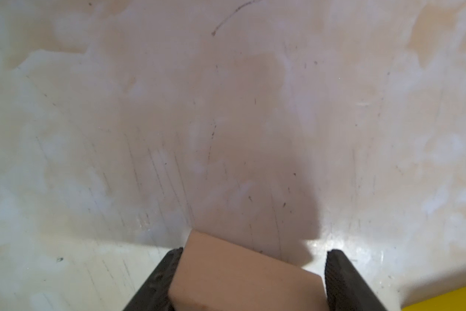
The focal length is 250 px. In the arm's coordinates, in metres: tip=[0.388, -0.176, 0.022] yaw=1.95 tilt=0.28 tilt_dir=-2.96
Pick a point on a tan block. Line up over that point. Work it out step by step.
Tan block: pixel (250, 297)
Where the gripper would land: (250, 266)
Error right in the image ≈ -0.001 m
Error up in the image ≈ 0.005 m, ignoring height (the point only appears below the landing spot because of the viewpoint)
Image right, in the arm's axes = (cos(yaw), sin(yaw)) = (cos(1.95), sin(1.95)) = (-0.370, 0.929)
Image up, in the arm's axes = (-sin(yaw), cos(yaw)) = (-0.929, -0.370)
Move = error right × image right + error up × image up = -0.001 × (-0.370, 0.929) + 0.005 × (-0.929, -0.370) = (-0.004, -0.003) m
Target = tip + move = (0.388, -0.176) + (-0.004, -0.003) = (0.384, -0.179) m
Length of the move = √((-0.004)² + (-0.003)²) = 0.005 m
Already lined up (within 0.02 m)? 0.005 < 0.02, so yes
